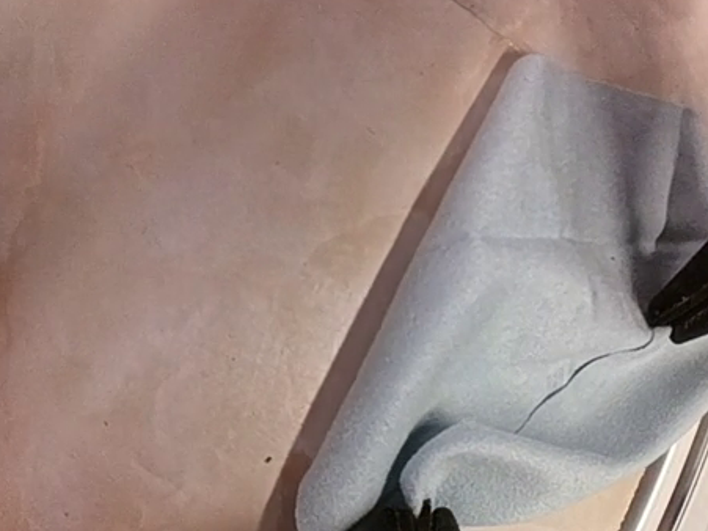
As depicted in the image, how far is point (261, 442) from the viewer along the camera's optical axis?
9.3cm

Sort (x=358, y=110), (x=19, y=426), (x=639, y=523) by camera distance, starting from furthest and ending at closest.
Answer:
(x=639, y=523) > (x=358, y=110) > (x=19, y=426)

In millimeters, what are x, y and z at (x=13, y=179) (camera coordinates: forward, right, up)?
(80, -57, 14)

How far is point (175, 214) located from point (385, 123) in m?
0.04

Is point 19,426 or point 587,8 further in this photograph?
point 587,8

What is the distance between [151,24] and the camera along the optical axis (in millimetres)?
88

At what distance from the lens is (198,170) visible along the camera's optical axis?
3.59 inches

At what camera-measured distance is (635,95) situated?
12.5 cm

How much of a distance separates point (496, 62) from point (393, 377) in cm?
7.0

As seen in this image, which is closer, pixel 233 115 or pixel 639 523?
pixel 233 115

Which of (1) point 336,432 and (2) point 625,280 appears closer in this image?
(1) point 336,432

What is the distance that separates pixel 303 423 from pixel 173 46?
0.07m

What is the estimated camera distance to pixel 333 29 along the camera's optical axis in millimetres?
100

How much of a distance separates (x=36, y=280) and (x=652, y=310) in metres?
0.13

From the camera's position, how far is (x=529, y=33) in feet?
0.38

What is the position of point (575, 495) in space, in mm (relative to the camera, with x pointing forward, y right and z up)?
(106, 47, -50)

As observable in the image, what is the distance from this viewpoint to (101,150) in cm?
8.6

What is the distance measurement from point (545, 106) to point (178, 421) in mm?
97

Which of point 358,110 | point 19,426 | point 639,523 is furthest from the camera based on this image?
point 639,523

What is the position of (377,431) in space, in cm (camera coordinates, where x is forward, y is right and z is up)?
(9.4, 0.4, -2.9)

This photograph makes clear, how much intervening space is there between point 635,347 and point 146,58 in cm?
12.1

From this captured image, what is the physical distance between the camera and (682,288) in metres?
0.11

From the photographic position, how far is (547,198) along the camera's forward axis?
0.368 feet
